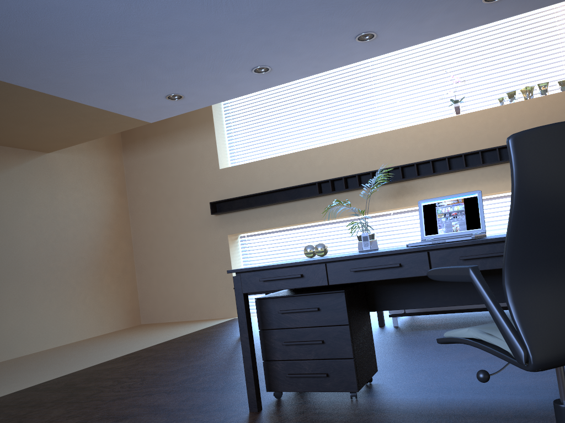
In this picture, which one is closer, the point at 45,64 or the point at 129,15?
the point at 129,15

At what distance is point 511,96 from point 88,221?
6801mm

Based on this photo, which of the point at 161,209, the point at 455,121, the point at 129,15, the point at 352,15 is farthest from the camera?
the point at 161,209

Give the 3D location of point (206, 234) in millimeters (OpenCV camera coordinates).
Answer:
(-1328, 174, 8497)

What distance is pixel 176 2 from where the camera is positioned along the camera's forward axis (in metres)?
3.86

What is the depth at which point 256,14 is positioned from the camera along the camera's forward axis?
4.21 meters

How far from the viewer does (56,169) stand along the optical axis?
310 inches

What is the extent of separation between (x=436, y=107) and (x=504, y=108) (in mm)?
1006

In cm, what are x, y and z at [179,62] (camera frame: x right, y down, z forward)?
(-105, -165, 499)

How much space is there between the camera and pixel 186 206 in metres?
8.67

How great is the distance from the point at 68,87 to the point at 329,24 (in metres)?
2.85

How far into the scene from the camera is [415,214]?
288 inches

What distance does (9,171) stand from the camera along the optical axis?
712cm

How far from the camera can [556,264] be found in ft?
4.62

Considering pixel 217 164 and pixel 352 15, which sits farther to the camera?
pixel 217 164

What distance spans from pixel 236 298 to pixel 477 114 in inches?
197

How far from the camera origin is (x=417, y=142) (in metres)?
6.96

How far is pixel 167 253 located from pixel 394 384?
6322mm

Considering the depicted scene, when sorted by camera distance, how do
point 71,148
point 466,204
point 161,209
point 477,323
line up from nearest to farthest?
point 466,204
point 477,323
point 71,148
point 161,209

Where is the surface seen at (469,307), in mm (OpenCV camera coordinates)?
(1930, 854, 5041)

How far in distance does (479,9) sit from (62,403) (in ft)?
16.7

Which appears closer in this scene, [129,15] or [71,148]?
[129,15]

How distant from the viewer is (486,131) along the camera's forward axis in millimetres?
6574
